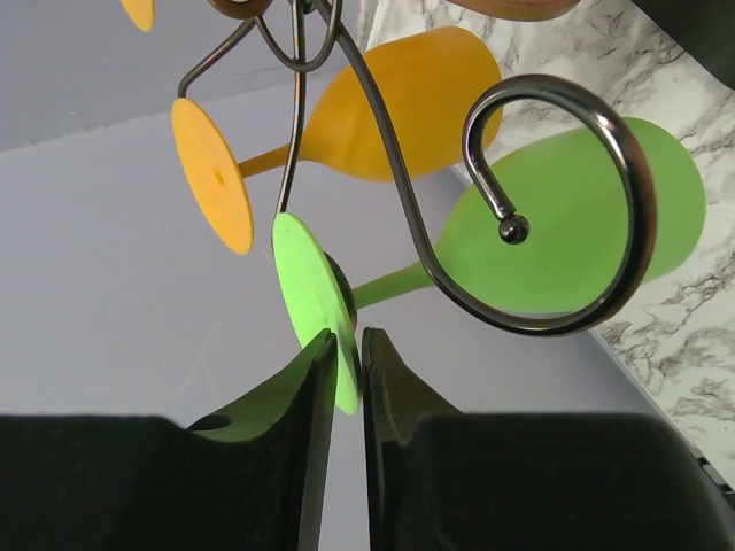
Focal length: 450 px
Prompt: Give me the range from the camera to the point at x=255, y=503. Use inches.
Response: 2.2 inches

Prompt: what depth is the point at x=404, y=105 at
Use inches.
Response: 9.2 inches

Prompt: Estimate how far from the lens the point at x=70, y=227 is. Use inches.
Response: 17.8 inches

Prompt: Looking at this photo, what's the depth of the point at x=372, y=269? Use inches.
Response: 20.1 inches

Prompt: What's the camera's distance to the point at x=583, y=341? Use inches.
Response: 20.5 inches

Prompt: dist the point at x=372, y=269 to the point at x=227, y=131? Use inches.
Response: 10.2 inches

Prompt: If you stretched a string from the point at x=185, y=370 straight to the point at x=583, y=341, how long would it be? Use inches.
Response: 17.0 inches

